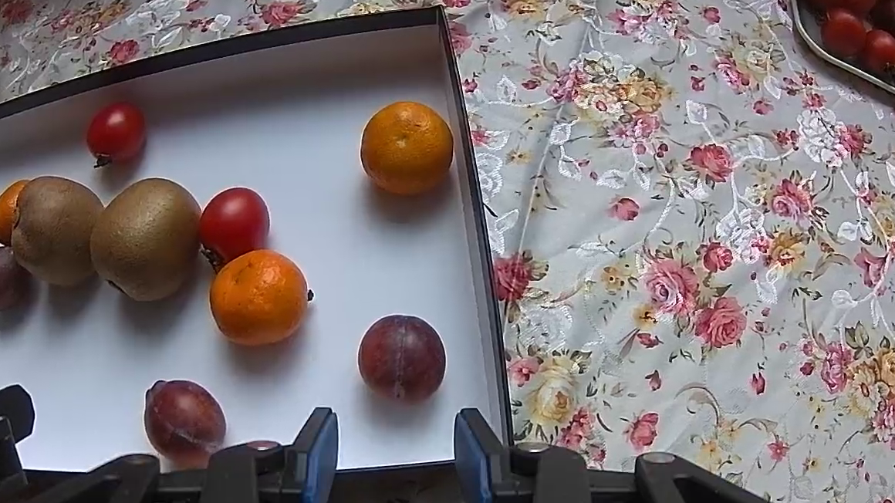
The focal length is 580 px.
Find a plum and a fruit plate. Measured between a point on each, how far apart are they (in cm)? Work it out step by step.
Plum: pixel (400, 351), depth ≈ 21.8 cm
Fruit plate: pixel (271, 110), depth ≈ 29.0 cm
Difference in the image plane ≈ 13.5 cm
Depth difference = 29.0 - 21.8 = 7.2 cm
Total distance = √(difference in the image plane² + depth difference²) = √(13.5² + 7.2²) = 15.3 cm
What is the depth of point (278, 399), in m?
0.25
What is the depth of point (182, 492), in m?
0.08
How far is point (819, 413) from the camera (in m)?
0.22
